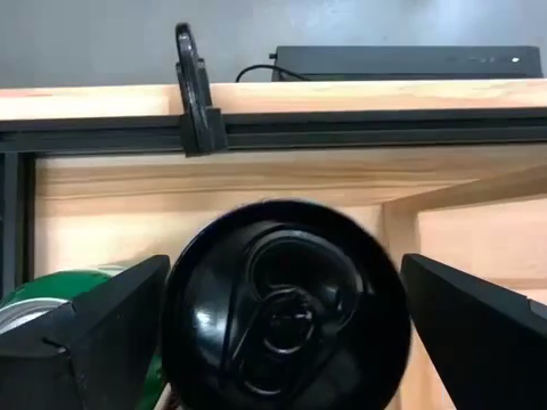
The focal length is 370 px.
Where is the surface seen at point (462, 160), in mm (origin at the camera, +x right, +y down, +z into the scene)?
(123, -29, 246)

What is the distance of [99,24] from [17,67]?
0.852 ft

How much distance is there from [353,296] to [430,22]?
1.286 metres

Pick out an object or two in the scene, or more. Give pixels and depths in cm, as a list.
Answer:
- round black can [285, 308]: 9.5 cm

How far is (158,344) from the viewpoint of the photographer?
9.5cm

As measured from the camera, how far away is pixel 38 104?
22.0 cm

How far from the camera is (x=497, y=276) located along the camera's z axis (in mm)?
242

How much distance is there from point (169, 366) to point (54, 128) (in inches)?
7.18

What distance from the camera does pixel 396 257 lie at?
0.235 metres

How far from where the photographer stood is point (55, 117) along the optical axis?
220 mm

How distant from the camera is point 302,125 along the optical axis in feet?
0.754

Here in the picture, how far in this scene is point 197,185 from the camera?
0.232 m

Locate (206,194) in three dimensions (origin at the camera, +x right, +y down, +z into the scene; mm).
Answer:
(-42, -7, 232)

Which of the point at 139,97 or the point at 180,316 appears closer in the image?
the point at 180,316

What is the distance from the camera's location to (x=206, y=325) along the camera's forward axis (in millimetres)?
96

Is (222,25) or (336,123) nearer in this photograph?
(336,123)

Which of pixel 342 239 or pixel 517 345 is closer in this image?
pixel 517 345

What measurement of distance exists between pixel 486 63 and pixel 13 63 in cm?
116.0
